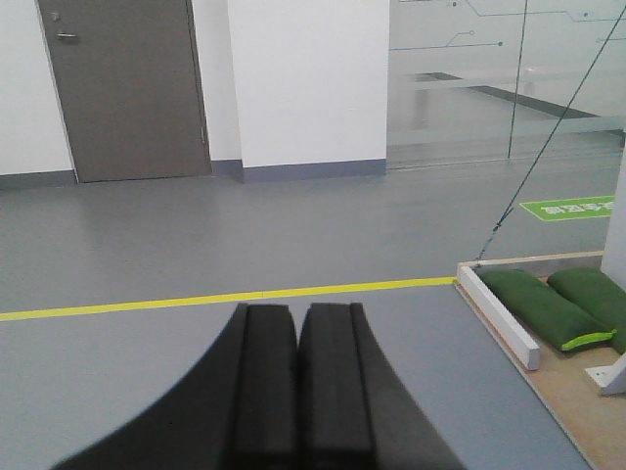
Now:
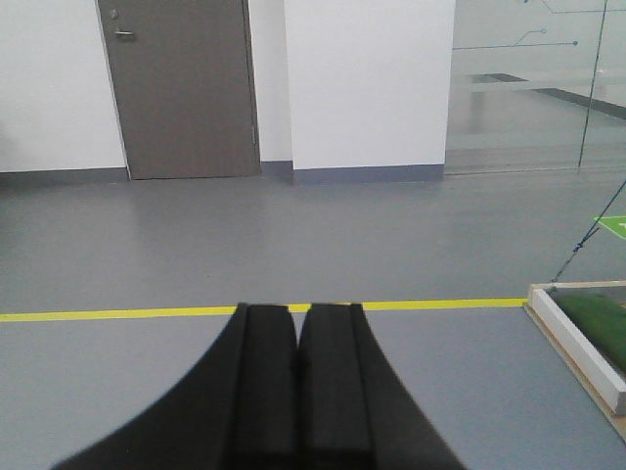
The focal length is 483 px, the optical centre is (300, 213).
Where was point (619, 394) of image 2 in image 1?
[530, 351]
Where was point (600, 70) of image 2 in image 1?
[528, 68]
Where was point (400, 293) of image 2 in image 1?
[343, 277]
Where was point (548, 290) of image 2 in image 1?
[473, 267]
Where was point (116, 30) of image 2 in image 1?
[59, 33]
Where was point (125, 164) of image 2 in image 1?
[72, 167]
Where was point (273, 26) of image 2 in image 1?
[218, 29]
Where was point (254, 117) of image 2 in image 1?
[203, 117]
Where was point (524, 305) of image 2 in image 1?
[454, 282]
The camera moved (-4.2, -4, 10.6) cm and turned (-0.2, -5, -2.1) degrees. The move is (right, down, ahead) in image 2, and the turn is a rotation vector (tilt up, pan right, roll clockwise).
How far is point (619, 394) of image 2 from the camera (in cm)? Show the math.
In image 1: (530, 351)
Lens distortion: small
Corrected for the turn = (530, 351) rotated by (0.2, 5, 2.1) degrees = (578, 365)
Shift in x = 578 - 619 = -41 px
Pixels from centre = 578 - 300 = 278 px
Depth = (focal length * move right - pixels from centre * move ahead) / shift = (483 * (-4.2) - 278 * 10.6) / (-41) = (-2028.6 - 2946.8) / (-41) = -4975.4 / (-41) = 121.4 cm
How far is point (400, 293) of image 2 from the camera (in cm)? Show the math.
In image 1: (343, 277)
Lens distortion: small
Corrected for the turn = (343, 277) rotated by (0.2, 5, 2.1) degrees = (384, 278)
Shift in x = 384 - 400 = -16 px
Pixels from centre = 384 - 300 = 84 px
Depth = (focal length * move right - pixels from centre * move ahead) / shift = (483 * (-4.2) - 84 * 10.6) / (-16) = (-2028.6 - 890.4) / (-16) = -2919 / (-16) = 182.4 cm
